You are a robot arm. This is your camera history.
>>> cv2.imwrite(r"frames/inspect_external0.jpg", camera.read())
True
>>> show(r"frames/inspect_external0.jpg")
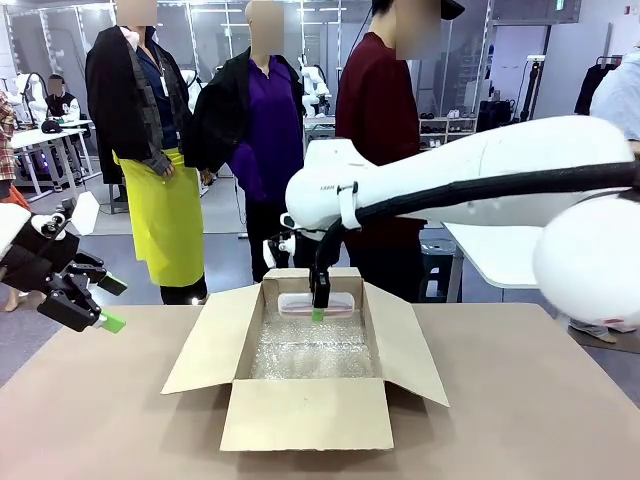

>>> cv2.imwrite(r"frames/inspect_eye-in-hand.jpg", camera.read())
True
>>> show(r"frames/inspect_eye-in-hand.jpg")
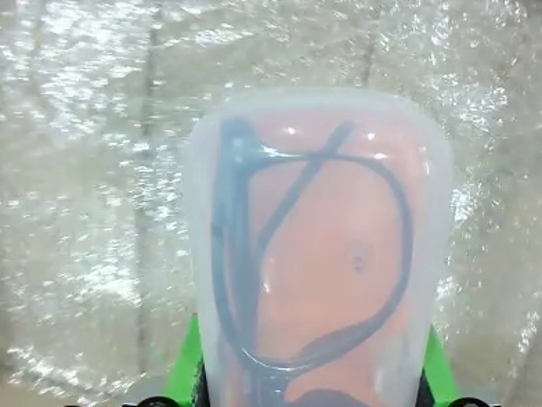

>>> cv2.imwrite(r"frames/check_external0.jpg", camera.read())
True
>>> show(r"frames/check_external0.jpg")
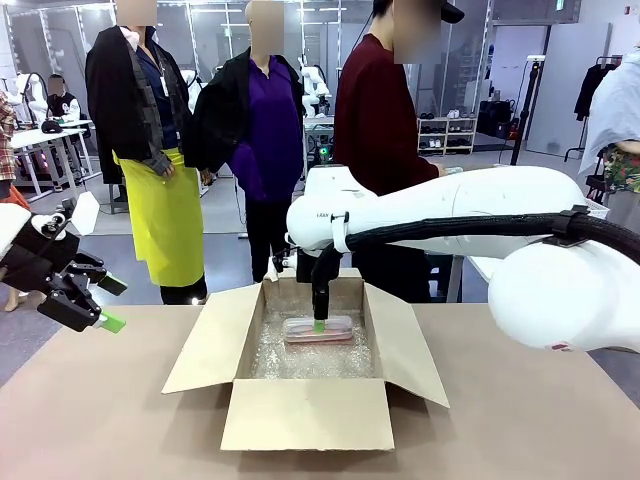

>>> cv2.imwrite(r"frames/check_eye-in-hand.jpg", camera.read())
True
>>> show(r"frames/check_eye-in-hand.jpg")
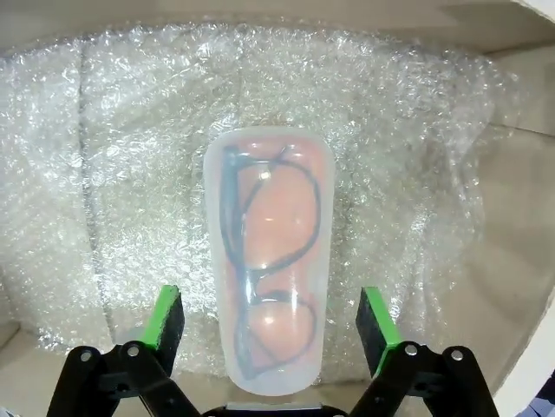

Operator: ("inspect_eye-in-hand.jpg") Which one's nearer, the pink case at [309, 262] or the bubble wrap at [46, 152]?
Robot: Checking the pink case at [309, 262] against the bubble wrap at [46, 152], the one with less depth is the pink case.
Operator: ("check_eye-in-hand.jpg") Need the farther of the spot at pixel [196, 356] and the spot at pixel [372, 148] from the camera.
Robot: Between the spot at pixel [196, 356] and the spot at pixel [372, 148], the one lying at greater depth is the spot at pixel [196, 356].
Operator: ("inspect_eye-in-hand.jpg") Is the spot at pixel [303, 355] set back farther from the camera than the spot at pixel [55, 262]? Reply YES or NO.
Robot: NO
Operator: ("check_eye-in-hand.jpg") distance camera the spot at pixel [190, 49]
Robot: The range from the camera to the spot at pixel [190, 49] is 143 mm.
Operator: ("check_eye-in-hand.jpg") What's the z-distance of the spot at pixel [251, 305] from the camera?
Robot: The distance between the lens and the spot at pixel [251, 305] is 170 mm.
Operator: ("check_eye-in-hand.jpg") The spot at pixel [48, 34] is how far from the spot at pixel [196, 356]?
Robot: The spot at pixel [196, 356] and the spot at pixel [48, 34] sit about 238 mm from each other.
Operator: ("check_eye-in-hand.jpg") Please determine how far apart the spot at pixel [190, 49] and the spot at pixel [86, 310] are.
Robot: The Euclidean distance from the spot at pixel [190, 49] to the spot at pixel [86, 310] measures 198 mm.
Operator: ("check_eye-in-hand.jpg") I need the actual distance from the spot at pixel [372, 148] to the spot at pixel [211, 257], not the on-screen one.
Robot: The straight-line distance between the spot at pixel [372, 148] and the spot at pixel [211, 257] is 112 mm.
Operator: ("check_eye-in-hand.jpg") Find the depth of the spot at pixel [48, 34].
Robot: The depth of the spot at pixel [48, 34] is 120 mm.
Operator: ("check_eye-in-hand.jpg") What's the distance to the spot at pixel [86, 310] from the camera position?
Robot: The estimated depth of the spot at pixel [86, 310] from the camera is 201 mm.
